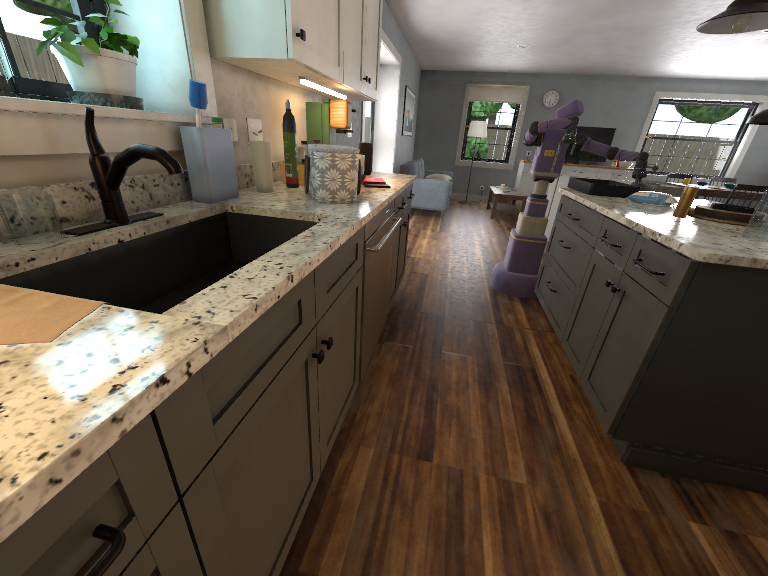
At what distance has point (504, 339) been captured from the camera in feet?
7.03

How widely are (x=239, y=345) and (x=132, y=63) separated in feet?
3.27

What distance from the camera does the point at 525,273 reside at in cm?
270.0

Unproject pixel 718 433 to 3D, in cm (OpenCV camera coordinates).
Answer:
(124.5, 54.2, 120.6)

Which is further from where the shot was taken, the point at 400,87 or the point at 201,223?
the point at 400,87

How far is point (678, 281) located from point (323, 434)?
125.3 centimetres

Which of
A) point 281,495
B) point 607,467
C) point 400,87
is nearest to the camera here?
point 281,495

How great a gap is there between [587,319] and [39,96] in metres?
2.27

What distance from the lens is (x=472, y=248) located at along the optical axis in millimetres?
3946

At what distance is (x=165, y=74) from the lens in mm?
1115

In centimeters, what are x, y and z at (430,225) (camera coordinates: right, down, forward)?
(70.0, -94.1, 487.7)

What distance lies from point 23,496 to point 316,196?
1138 millimetres

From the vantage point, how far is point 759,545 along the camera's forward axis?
3.566 feet

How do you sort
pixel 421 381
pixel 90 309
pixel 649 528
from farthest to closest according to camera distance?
pixel 421 381, pixel 649 528, pixel 90 309

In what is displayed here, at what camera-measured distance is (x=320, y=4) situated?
1266 mm

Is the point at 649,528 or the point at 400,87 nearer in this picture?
the point at 649,528

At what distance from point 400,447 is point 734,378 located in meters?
1.21

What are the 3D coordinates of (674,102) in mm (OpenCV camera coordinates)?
(5242, -3347, 5846)

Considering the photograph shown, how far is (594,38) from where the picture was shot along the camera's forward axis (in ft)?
12.90

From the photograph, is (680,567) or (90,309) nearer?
(90,309)

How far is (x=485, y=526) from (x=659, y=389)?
799 millimetres

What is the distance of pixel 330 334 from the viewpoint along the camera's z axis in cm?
100.5

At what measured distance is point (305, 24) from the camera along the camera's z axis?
3.858ft
